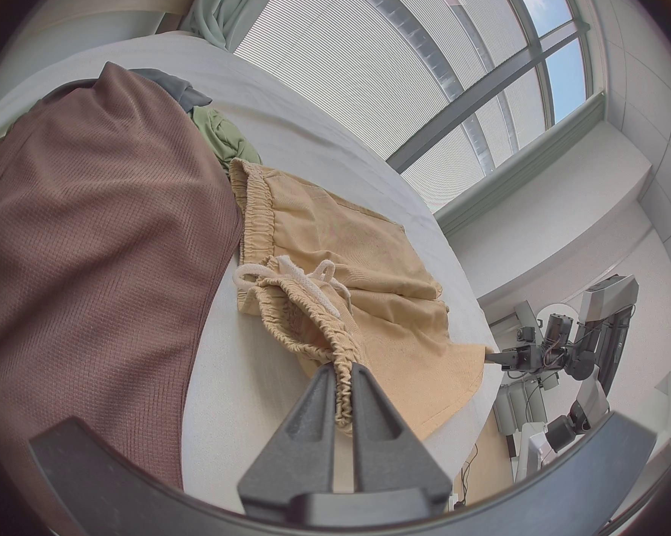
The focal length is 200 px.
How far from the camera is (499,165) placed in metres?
1.365

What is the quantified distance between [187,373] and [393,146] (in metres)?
1.658

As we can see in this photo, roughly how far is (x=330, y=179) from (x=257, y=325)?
1.156ft

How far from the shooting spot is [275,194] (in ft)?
0.639

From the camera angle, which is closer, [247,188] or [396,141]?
[247,188]

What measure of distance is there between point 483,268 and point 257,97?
2.213 metres

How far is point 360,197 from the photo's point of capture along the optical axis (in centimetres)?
46.3

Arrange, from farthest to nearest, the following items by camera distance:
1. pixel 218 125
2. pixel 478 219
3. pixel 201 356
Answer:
pixel 478 219 > pixel 218 125 > pixel 201 356

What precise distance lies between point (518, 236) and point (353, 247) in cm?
214.6

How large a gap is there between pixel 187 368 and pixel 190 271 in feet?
0.220

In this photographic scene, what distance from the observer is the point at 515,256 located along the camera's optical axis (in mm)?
1479

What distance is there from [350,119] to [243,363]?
1414 millimetres

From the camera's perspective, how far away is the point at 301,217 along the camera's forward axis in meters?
0.214

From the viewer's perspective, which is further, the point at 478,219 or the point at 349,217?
the point at 478,219

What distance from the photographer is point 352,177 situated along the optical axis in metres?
0.510

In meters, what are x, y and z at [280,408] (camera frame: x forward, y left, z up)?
(0.133, 0.044, -0.112)

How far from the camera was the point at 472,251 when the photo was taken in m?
1.805

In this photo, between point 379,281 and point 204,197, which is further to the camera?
point 379,281

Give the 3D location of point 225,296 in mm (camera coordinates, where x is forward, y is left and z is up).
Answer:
(155, 94, -25)

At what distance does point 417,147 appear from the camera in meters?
1.228

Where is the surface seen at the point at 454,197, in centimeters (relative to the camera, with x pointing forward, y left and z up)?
(167.5, -117.0, 68.8)

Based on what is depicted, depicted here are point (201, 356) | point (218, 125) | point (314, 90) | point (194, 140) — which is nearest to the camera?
point (201, 356)

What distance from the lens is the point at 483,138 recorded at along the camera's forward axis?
1157mm
